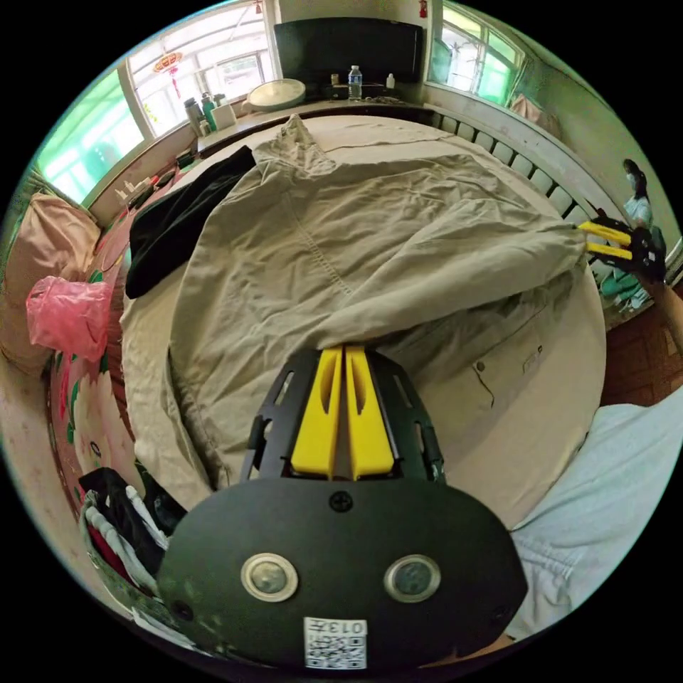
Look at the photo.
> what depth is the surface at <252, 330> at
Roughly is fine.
8 inches
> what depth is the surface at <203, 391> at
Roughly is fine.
7 inches
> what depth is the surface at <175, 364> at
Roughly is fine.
8 inches
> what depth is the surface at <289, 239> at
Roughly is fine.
10 inches
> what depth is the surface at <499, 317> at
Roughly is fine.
8 inches
